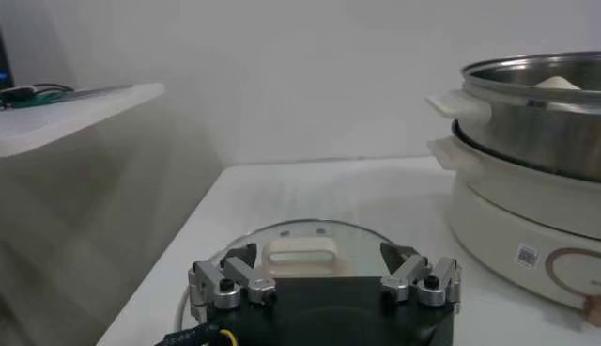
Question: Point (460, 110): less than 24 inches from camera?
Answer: yes

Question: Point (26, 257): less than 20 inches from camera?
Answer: no

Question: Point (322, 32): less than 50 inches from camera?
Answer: yes

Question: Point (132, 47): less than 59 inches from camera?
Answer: yes

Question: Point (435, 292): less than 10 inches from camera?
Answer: yes

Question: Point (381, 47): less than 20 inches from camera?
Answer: no

